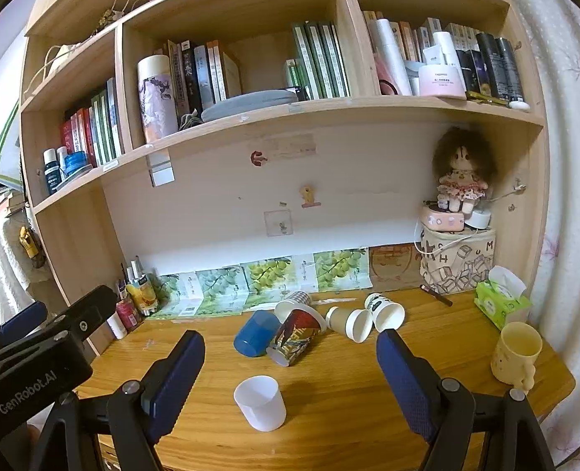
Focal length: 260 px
Prompt: depth from camera for pixel x=401, y=215
[millimeters]
Response: 667

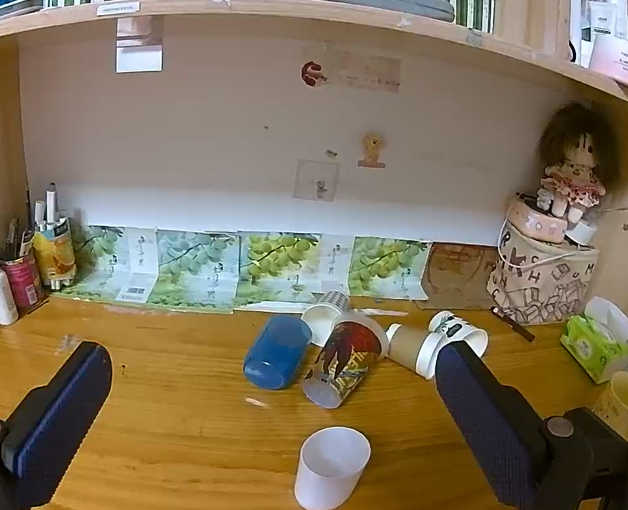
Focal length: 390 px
Prompt: depth from camera for pixel x=381, y=344
[millimeters]
Response: 532

